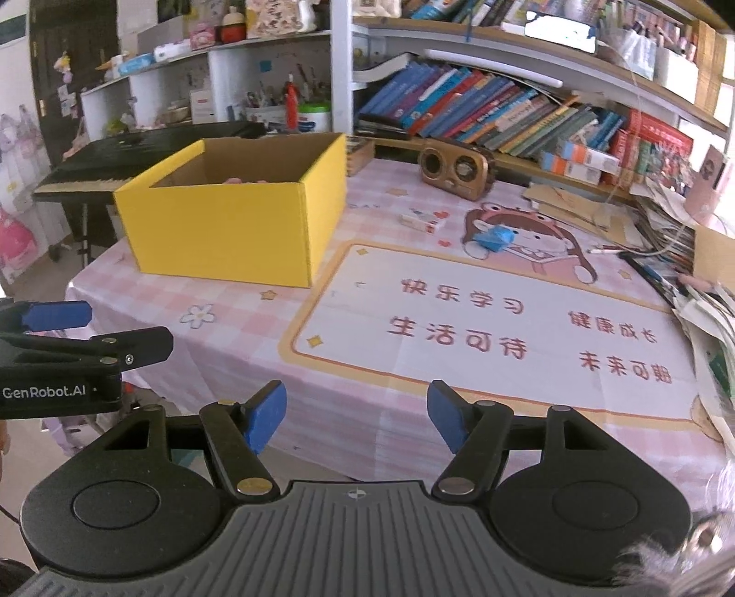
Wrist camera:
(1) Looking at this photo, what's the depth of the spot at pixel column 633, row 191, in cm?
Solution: 49.0 cm.
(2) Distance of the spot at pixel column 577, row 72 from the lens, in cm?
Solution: 54.9 cm.
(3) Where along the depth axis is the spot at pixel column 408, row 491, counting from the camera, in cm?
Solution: 5.6 cm.
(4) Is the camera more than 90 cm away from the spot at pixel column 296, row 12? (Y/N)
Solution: N.
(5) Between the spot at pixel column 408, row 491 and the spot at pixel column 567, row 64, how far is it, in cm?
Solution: 87.1 cm.
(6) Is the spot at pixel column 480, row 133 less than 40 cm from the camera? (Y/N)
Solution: N.
